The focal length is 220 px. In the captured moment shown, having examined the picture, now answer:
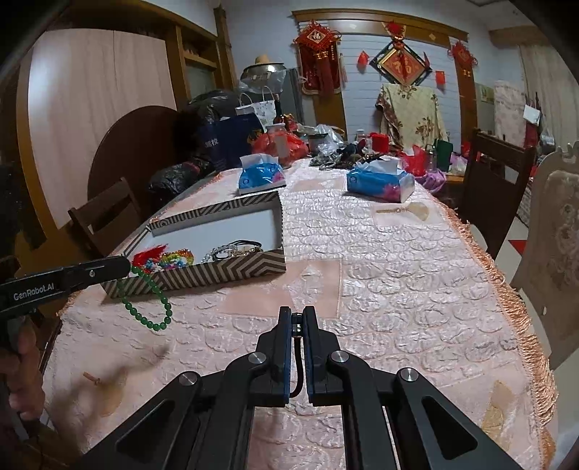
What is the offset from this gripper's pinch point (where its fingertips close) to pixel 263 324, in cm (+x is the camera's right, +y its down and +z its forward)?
(-3.0, 3.5, 9.6)

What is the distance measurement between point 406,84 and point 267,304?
320.7cm

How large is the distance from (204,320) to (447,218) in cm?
42.3

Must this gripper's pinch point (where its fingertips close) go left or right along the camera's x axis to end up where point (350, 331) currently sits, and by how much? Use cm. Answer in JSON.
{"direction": "right", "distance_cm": 5.6}

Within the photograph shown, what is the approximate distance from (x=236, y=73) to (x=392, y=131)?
6.902ft

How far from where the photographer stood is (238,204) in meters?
0.460

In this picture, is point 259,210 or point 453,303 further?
point 259,210

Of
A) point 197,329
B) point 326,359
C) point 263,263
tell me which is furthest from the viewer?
point 263,263

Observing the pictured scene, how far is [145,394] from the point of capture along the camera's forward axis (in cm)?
15.9

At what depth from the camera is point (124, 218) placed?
0.830m

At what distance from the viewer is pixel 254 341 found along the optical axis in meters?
0.210

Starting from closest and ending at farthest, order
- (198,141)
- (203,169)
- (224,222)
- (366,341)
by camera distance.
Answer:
1. (366,341)
2. (224,222)
3. (203,169)
4. (198,141)

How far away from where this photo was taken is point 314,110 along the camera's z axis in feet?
7.696

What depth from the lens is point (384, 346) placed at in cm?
17.9

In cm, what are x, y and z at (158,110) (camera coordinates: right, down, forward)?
(-92.6, -102.1, 110.7)

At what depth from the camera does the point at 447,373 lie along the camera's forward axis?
0.137m

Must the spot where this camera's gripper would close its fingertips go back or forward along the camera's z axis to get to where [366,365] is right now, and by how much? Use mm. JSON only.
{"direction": "back", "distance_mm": 59}

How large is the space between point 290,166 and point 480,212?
78.9 cm

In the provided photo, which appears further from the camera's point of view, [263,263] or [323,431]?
[263,263]

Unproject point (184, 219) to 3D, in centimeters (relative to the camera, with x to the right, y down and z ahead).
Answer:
(-24.5, -8.4, 46.7)

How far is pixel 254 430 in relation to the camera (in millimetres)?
134

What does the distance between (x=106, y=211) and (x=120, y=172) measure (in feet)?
0.895

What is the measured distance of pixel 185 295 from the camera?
0.284m

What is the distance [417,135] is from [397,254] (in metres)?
2.931

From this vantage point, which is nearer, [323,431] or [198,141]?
[323,431]

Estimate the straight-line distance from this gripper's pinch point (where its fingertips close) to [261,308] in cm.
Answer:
12.2

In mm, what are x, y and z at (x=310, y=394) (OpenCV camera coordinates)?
(7, 47, 65)
